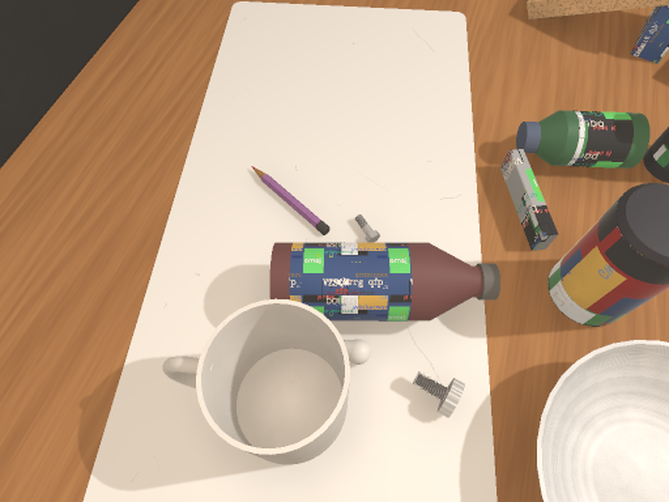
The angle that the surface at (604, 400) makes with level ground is 30°.
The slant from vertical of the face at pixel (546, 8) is 0°.
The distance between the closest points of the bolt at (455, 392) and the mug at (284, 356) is 5 cm.
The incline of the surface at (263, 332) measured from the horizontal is 90°.
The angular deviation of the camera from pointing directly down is 28°.
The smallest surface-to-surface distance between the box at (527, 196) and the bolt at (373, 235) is 14 cm.
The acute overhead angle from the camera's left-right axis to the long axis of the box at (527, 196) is 82°.
